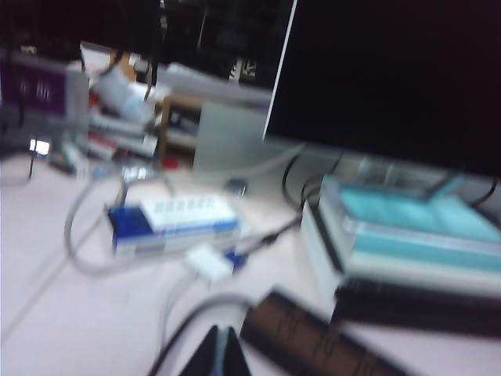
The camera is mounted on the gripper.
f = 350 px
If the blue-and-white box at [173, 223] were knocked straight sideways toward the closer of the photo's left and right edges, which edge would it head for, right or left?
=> left
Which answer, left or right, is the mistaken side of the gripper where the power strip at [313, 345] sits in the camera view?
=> left
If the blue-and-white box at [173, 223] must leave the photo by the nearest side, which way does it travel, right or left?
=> left
